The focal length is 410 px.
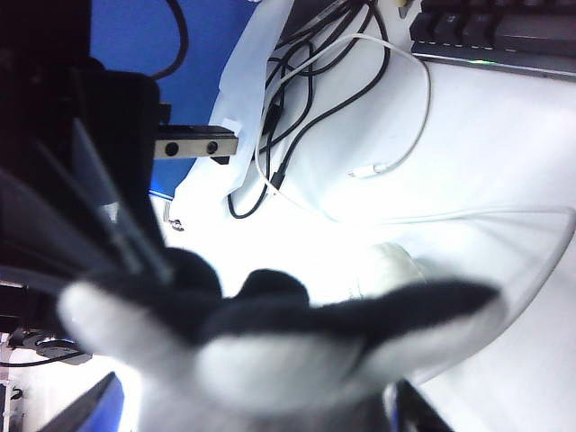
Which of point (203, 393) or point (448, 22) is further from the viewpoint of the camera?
point (448, 22)

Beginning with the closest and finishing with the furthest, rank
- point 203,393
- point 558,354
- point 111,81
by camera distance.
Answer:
1. point 203,393
2. point 111,81
3. point 558,354

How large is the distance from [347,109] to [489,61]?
0.131 m

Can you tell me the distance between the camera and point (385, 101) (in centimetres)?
34.7

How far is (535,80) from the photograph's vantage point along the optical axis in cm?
26.2

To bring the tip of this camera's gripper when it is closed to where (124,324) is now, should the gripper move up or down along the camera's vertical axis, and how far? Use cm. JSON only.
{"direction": "up", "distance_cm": 2.1}

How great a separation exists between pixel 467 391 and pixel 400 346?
21.1cm

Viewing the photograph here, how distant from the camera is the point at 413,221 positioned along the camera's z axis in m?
0.295

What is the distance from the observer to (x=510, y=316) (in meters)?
0.234

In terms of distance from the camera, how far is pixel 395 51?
35.4 centimetres

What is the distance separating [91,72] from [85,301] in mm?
91

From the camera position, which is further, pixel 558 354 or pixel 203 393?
pixel 558 354

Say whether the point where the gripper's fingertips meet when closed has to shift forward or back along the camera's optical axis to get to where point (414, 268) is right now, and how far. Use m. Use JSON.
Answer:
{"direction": "forward", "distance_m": 0.153}

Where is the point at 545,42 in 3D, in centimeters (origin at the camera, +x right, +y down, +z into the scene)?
(14.3, -9.7, 23.2)

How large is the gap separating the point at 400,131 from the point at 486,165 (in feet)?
0.258

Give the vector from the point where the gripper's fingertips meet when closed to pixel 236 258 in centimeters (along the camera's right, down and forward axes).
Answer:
(-5.2, 1.0, 34.1)

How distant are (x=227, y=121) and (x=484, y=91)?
0.874 feet

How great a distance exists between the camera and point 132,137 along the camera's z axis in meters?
0.118

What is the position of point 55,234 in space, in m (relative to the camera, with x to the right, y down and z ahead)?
(-0.055, 0.005, 0.096)

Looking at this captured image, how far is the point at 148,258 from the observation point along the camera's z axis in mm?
88

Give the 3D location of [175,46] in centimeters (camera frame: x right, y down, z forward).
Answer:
(-13.3, -18.9, 46.2)

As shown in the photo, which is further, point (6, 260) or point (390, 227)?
point (390, 227)

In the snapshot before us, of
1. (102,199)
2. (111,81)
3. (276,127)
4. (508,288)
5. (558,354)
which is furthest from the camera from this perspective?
(276,127)

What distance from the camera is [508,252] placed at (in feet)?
0.803

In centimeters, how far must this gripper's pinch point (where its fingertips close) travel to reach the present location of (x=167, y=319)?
4.1

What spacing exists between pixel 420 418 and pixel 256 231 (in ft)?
1.150

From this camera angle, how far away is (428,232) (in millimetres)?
285
